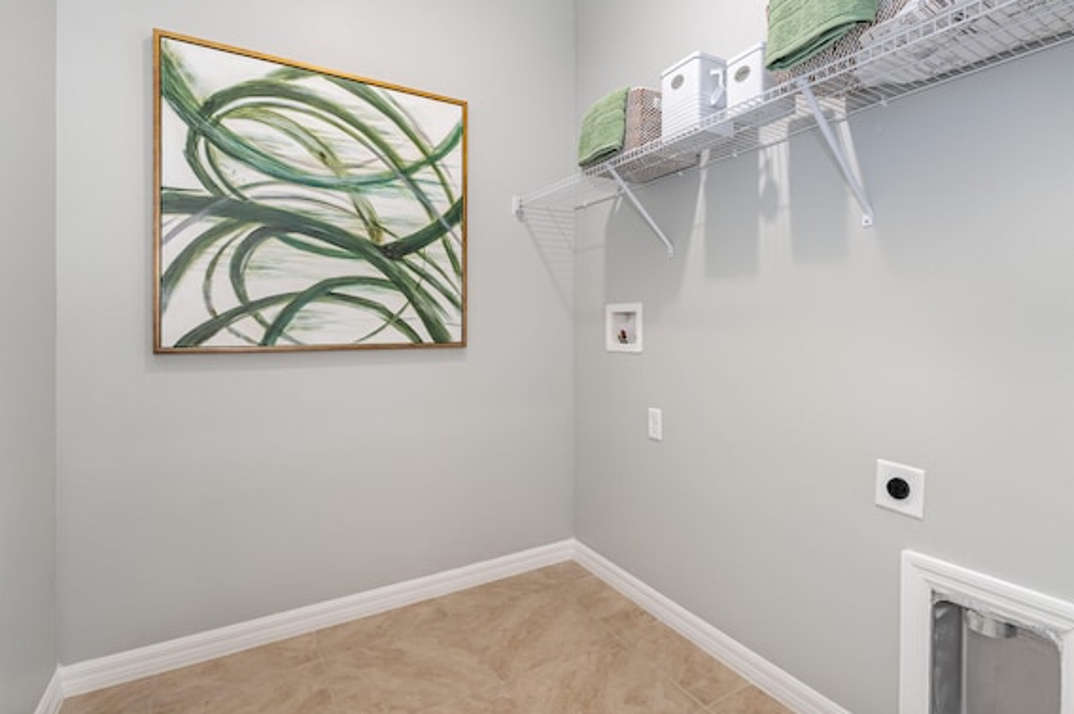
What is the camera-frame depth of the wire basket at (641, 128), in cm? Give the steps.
Edge pixels: (577, 156), (698, 156)
Physical size parallel to the image plane: about 37.1 cm
Apparent size = 698 - 577 = 121 px
Focal length: about 570 px
Distance = focal length * physical size / apparent size = 570 * 37.1 / 121 = 174.8 cm
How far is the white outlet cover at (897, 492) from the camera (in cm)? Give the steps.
Edge pixels: (876, 460), (922, 518)
Physical size parallel to the image plane: about 16.8 cm
Apparent size = sqrt((922 - 876)^2 + (518 - 460)^2) = 74 px
Distance = focal length * physical size / apparent size = 570 * 16.8 / 74 = 129.4 cm
